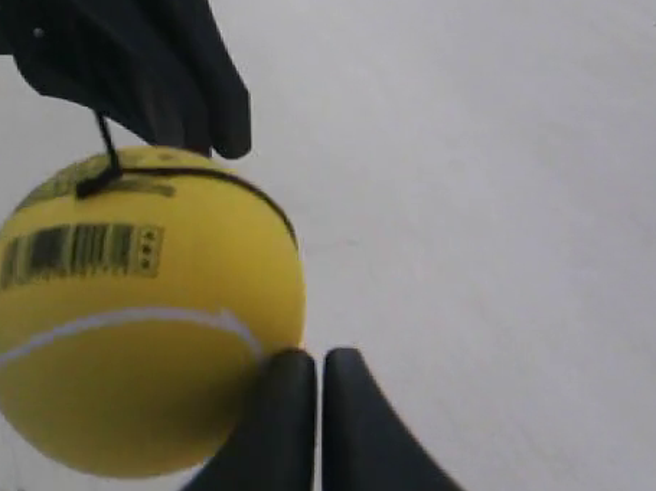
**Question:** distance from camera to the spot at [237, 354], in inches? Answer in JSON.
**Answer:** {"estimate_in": 4.2}

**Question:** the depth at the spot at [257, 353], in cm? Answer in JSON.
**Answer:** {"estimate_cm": 11.0}

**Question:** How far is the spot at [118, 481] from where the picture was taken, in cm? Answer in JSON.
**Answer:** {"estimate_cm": 28.1}

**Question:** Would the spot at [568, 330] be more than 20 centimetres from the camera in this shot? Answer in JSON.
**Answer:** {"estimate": true}

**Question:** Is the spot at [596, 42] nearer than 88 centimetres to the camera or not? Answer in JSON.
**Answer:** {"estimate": true}

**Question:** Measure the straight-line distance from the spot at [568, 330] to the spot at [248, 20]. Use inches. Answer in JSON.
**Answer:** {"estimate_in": 16.2}

